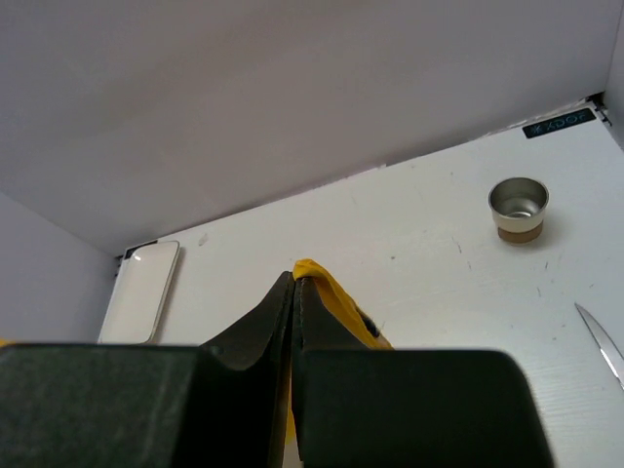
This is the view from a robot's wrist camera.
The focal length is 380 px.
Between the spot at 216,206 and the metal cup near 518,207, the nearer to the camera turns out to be the metal cup near 518,207.
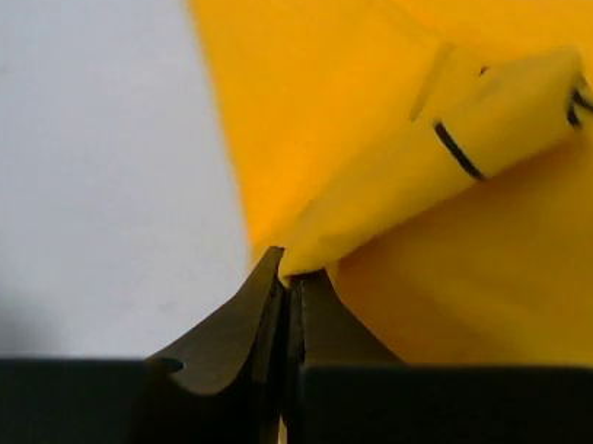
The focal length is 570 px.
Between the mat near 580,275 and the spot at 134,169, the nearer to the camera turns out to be the mat near 580,275.
